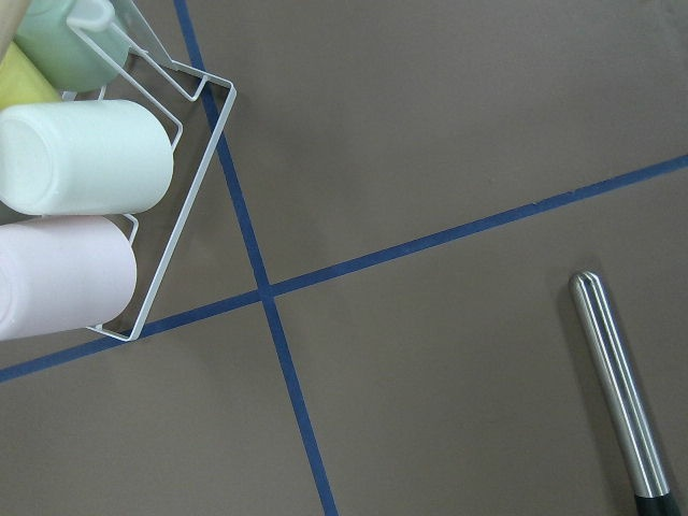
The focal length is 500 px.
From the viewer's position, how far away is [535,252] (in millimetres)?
410

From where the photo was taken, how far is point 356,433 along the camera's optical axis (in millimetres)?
396

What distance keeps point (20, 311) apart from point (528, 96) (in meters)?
0.398

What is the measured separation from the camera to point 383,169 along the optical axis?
418 millimetres

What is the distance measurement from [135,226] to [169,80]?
119mm

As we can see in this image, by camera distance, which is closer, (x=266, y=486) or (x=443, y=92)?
(x=266, y=486)

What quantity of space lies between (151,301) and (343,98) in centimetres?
23.2

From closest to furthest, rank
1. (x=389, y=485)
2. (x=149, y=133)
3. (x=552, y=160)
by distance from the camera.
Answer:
(x=149, y=133)
(x=389, y=485)
(x=552, y=160)

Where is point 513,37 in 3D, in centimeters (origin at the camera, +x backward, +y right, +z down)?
(-42.8, 14.5, -19.2)

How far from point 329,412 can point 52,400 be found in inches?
8.77

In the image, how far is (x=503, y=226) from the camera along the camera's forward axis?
0.412 m

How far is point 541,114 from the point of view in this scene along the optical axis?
42.2 cm

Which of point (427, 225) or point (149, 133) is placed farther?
point (427, 225)

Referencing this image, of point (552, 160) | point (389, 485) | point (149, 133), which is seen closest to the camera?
point (149, 133)

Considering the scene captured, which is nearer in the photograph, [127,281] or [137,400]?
[127,281]

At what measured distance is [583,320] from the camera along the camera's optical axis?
39.7cm

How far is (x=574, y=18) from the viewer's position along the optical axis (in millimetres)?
430

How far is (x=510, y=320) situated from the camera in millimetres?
405

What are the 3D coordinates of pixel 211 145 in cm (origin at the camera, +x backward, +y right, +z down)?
(-41.9, -11.2, -9.7)

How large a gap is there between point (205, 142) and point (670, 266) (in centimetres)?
39.7

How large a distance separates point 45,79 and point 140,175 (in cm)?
9.7

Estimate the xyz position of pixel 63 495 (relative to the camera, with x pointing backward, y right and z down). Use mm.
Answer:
(-393, -221, 185)

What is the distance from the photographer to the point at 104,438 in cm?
39.7
